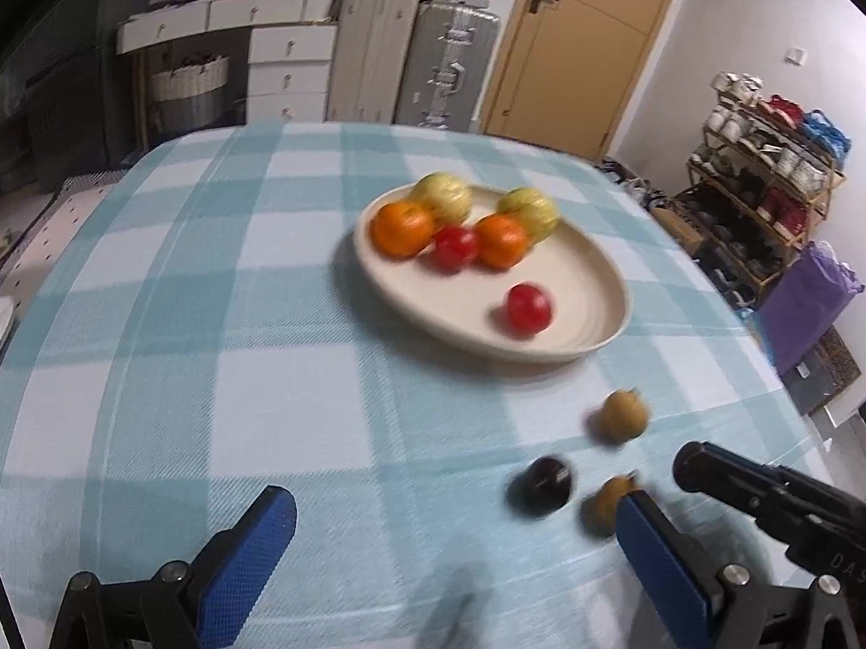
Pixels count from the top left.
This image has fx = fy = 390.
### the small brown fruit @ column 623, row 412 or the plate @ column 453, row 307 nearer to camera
The small brown fruit is closer to the camera.

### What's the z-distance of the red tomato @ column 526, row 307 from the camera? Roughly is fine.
Depth: 22 centimetres.

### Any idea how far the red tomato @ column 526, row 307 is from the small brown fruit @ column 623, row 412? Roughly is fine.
About 8 centimetres.

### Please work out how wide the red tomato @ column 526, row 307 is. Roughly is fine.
The red tomato @ column 526, row 307: about 3 centimetres.

